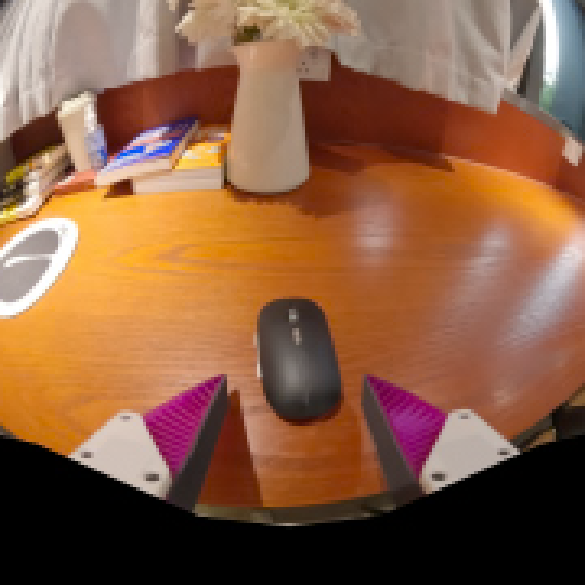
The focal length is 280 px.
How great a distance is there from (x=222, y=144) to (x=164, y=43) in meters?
0.214

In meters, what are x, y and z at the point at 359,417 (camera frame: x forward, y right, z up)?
(0.199, 0.051, -0.097)

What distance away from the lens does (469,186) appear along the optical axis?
471 millimetres

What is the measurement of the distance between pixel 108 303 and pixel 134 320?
43mm

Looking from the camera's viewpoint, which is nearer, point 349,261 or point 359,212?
point 349,261

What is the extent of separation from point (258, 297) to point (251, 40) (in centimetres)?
29.8

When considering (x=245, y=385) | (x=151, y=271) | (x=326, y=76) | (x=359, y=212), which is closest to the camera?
(x=245, y=385)

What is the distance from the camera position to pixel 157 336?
23.6 cm

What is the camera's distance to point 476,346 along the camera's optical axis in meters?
0.239

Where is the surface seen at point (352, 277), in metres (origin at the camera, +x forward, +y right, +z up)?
(0.293, 0.063, 0.015)

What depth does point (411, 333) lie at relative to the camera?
0.251m

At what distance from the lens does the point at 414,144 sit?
0.561 metres

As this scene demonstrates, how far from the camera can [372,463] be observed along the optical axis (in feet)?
0.572

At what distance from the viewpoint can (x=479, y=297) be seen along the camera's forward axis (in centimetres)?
28.0

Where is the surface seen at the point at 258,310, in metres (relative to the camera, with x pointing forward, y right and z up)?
(0.262, -0.031, -0.017)

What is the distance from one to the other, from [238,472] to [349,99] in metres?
0.633

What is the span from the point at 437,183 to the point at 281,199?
0.308 metres

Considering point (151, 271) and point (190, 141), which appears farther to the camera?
point (190, 141)

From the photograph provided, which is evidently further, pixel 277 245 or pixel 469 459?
pixel 277 245

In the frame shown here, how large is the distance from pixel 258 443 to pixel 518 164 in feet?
3.069

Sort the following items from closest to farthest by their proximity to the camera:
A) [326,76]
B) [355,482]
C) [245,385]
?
[355,482] < [245,385] < [326,76]

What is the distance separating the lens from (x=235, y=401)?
0.205m

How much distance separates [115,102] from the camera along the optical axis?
41.4 centimetres
